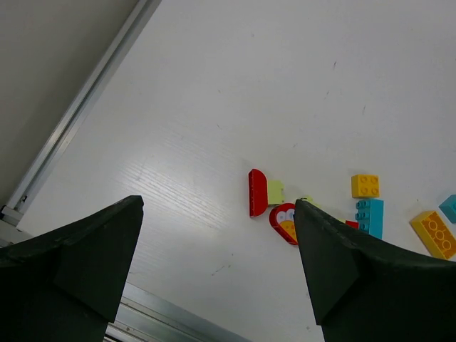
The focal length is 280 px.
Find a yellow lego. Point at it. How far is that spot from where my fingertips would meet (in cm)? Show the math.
Where the fingertips would meet: pixel (216, 204), depth ≈ 14.9 cm
Yellow lego: pixel (428, 224), depth ≈ 39.1 cm
Ahead = object depth − fingertip depth = 39.1 − 14.9 = 24.2 cm
Right of the fingertips ≈ 29.0 cm
Down from the fingertips ≈ 5.6 cm
Straight-line distance = √(ahead² + right² + down²) = √(24.2² + 29.0² + 5.6²) = 38.2 cm
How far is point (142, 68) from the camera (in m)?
0.416
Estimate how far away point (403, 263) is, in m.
0.063
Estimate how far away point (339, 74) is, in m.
0.449
